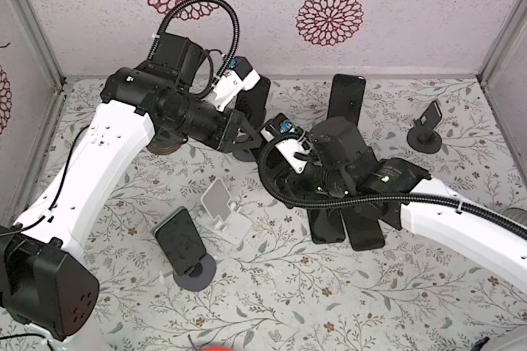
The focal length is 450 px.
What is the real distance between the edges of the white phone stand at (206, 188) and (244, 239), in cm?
15.1
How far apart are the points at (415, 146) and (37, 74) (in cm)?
99.3
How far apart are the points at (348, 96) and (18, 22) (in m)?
0.802
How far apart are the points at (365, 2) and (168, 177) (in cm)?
63.8
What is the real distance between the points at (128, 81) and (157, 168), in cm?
52.2
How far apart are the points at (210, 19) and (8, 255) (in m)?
0.791
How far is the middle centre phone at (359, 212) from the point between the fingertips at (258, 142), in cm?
22.0
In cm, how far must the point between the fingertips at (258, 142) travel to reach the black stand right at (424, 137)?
51.1
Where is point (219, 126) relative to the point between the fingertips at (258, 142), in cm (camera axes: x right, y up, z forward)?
-5.9, 2.6, -8.1
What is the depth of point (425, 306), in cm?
85.8
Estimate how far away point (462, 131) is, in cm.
113.2
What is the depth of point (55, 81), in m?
1.251
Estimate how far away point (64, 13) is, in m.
1.122
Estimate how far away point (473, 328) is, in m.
0.834
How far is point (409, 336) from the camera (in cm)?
82.1
